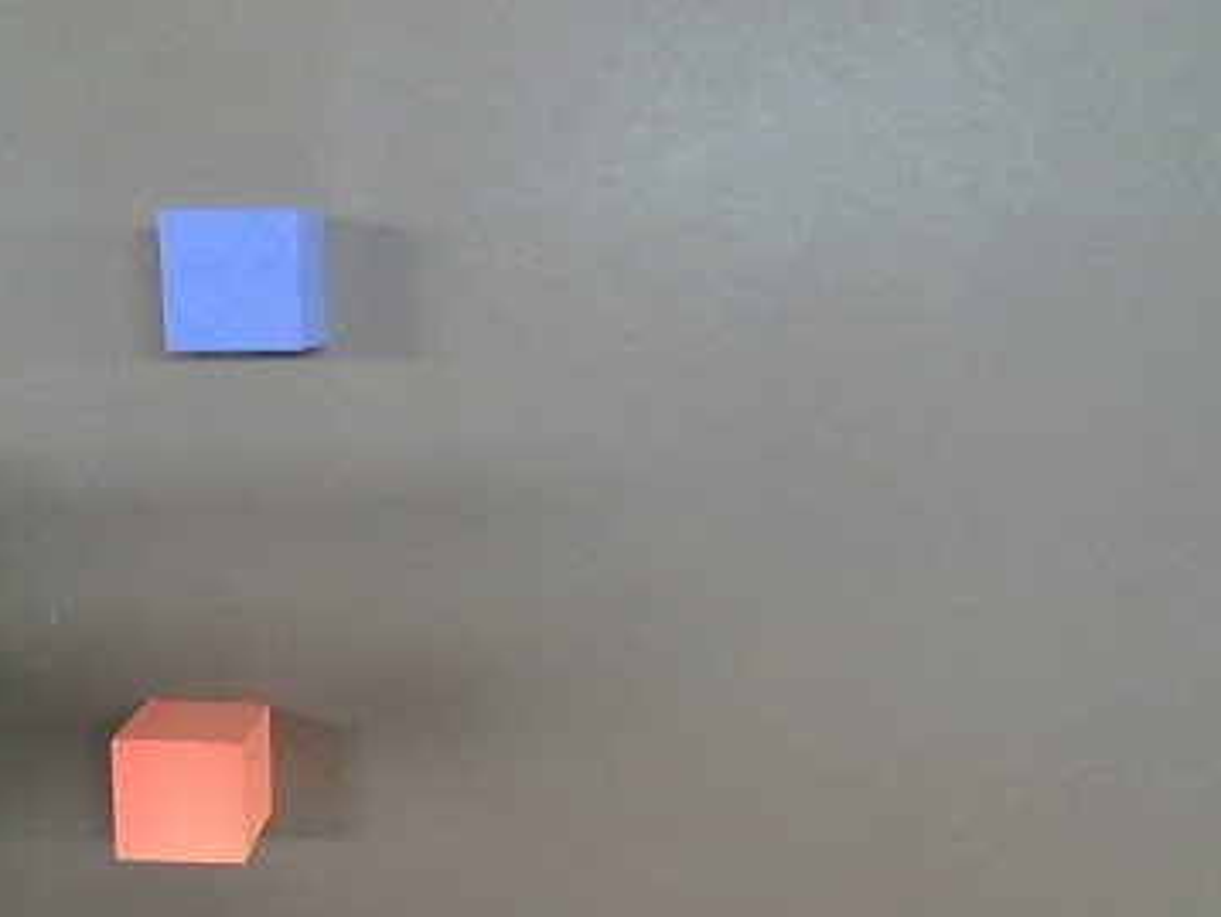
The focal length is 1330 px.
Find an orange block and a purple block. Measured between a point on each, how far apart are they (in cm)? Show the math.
Orange block: at (196, 782), depth ≈ 61.1 cm
Purple block: at (237, 281), depth ≈ 56.5 cm
Offset across the image ≈ 22.5 cm
Depth offset = 61.1 - 56.5 = 4.6 cm
Straight-line distance = √(offset across the image² + depth offset²) = √(22.5² + 4.6²) = 23.0 cm
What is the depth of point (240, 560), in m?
0.653
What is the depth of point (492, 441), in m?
0.639
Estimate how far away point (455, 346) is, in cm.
63.0
